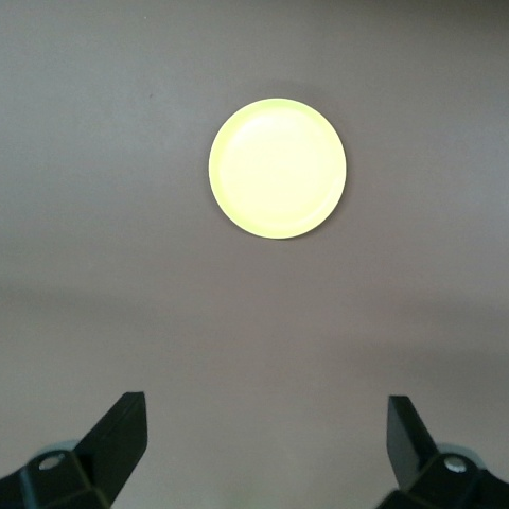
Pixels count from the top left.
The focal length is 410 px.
Width of the yellow plate at [277, 167] greater than 20 inches? Answer yes or no.
No
